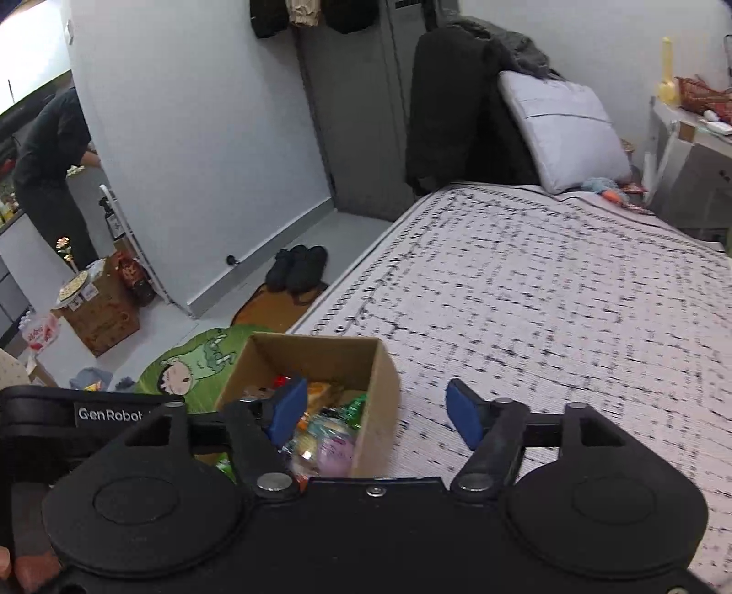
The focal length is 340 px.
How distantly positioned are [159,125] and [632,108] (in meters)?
1.504

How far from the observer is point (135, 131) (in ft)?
2.709

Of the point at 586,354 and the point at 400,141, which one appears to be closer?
the point at 586,354

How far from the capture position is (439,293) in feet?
1.543

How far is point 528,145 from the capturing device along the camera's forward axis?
0.584 m

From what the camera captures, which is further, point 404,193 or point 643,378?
point 404,193

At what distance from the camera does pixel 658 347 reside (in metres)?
0.312

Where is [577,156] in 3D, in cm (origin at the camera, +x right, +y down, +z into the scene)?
(41.4, -29.9, 56.9)

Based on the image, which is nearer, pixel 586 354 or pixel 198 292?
pixel 586 354

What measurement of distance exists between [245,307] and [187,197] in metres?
0.483

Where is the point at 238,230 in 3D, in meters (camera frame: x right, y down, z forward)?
(-0.576, -0.296, 1.320)

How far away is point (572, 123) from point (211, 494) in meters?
0.810

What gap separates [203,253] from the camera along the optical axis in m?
1.219

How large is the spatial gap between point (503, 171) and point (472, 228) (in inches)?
7.18

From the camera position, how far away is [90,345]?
109.5cm

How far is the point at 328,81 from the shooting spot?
1251mm

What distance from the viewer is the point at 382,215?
156.6 centimetres

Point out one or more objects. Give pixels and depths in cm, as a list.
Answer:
- bed (549, 292): 42.6 cm
- box (380, 379): 28.8 cm
- pale pillow (563, 132): 56.6 cm
